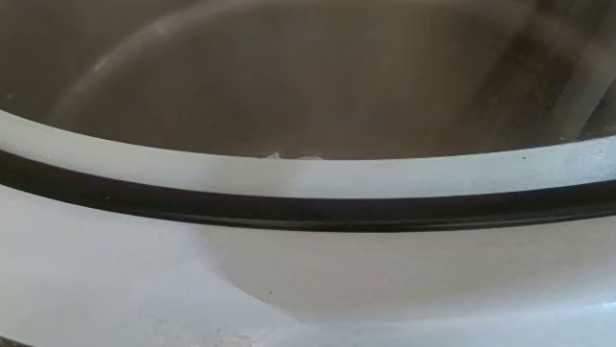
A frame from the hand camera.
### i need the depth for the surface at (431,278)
78 millimeters

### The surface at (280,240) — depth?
81 millimeters

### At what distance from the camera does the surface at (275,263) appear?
79 millimeters

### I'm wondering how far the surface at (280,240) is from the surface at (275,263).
4 millimeters

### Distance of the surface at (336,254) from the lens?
80 millimeters

